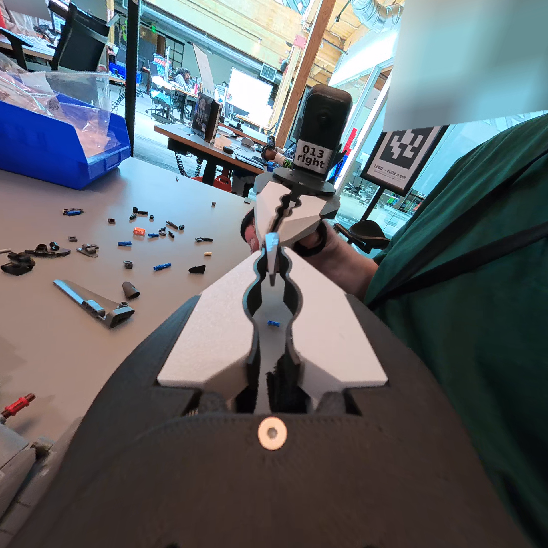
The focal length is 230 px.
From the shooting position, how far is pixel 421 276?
23.8 cm

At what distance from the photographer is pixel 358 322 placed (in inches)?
3.21

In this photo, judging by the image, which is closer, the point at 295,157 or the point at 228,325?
the point at 228,325

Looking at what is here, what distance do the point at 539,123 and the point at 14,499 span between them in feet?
1.612

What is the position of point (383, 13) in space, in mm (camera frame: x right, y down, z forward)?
(1598, -3801, 3356)

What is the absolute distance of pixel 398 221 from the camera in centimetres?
428.7

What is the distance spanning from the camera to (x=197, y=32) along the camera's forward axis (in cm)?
499.7

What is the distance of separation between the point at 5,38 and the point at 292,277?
2711 mm

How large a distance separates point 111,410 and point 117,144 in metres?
0.611

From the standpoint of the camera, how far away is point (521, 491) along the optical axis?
13.3 cm

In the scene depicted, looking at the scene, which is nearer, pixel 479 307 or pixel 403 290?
pixel 479 307

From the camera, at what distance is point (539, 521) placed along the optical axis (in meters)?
0.126

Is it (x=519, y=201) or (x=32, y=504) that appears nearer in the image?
(x=32, y=504)

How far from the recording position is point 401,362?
0.068 meters

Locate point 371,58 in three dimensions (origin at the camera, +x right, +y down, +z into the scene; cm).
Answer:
(173.1, -382.5, 408.3)

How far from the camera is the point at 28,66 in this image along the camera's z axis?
163.6cm

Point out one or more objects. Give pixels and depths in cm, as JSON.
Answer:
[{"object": "grey table", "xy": [59, 341], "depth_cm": 19.5}, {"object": "blue bin", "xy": [59, 145], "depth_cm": 34.4}, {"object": "long grey panel", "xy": [92, 302], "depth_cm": 22.5}]

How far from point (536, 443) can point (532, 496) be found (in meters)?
0.028
